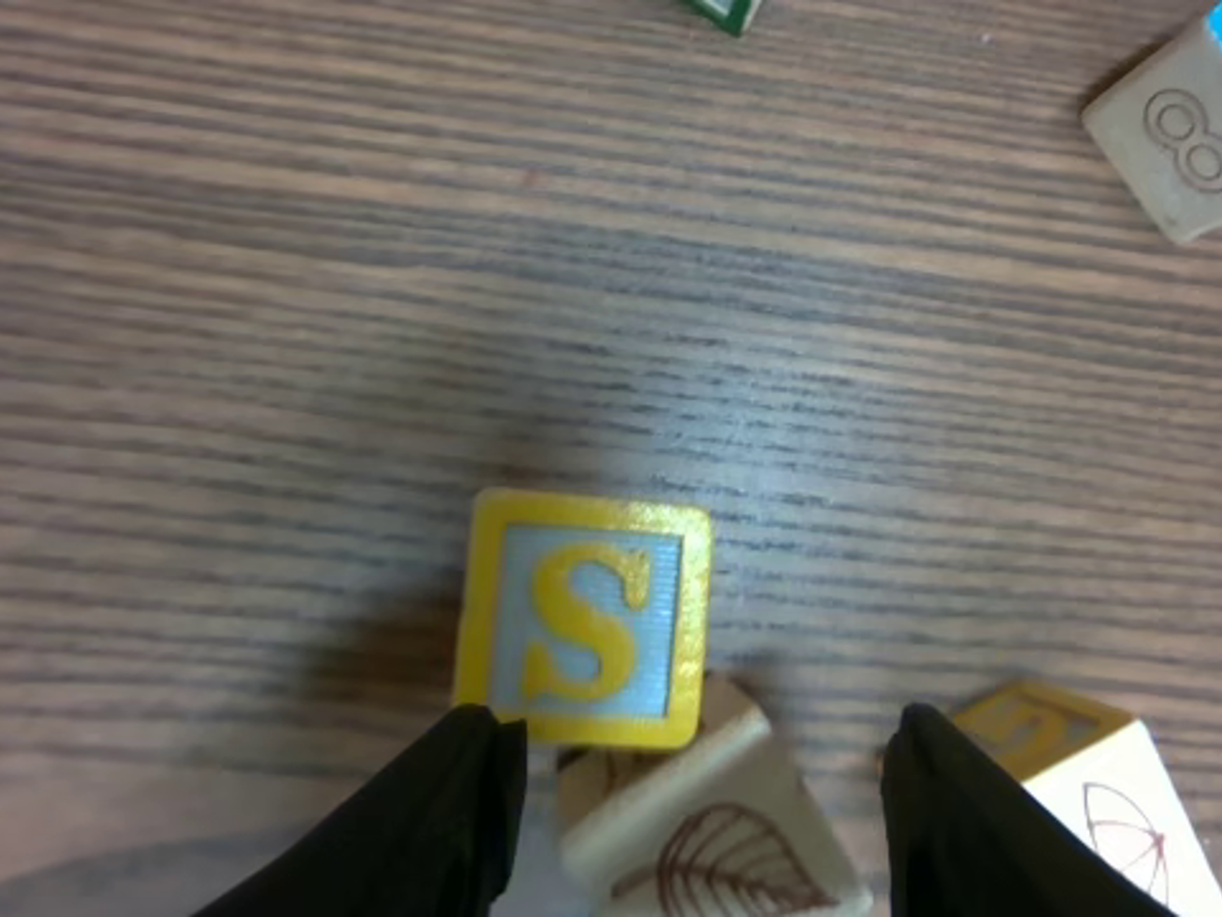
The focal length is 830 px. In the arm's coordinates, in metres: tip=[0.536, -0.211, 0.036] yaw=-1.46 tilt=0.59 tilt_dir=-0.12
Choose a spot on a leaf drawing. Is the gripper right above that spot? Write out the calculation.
Leaf drawing: at (701, 839)
Going straight down, the gripper lands at: (661, 745)
Gap right in the picture ≈ 0.005 m
Gap up in the picture ≈ -0.012 m
Picture right, in the arm's axes = (cos(yaw), sin(yaw)) = (cos(-1.46), sin(-1.46)) = (0.111, -0.994)
Picture up, in the arm's axes = (-sin(yaw), cos(yaw)) = (0.994, 0.111)
Move = gap right · picture right + gap up · picture up = 0.005 · (0.111, -0.994) + (-0.012) · (0.994, 0.111) = (-0.011, -0.006) m
New position = tip + move = (0.536, -0.211) + (-0.011, -0.006) = (0.525, -0.217) m
Distance to move = √((-0.011)² + (-0.006)²) = 0.013 m
Lined up (within 0.02 m)? 0.013 < 0.02, so yes
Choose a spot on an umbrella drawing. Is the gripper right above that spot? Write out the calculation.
Umbrella drawing: at (1083, 796)
Going straight down, the gripper lands at: (661, 745)
Gap right in the picture ≈ 0.056 m
Gap up in the picture ≈ -0.008 m
Picture right, in the arm's axes = (cos(yaw), sin(yaw)) = (cos(-1.46), sin(-1.46)) = (0.111, -0.994)
Picture up, in the arm's axes = (-sin(yaw), cos(yaw)) = (0.994, 0.111)
Move = gap right · picture right + gap up · picture up = 0.056 · (0.111, -0.994) + (-0.008) · (0.994, 0.111) = (-0.002, -0.057) m
New position = tip + move = (0.536, -0.211) + (-0.002, -0.057) = (0.534, -0.268) m
Distance to move = √((-0.002)² + (-0.057)²) = 0.057 m
Lined up (within 0.02 m)? 0.057 ≥ 0.02, so no
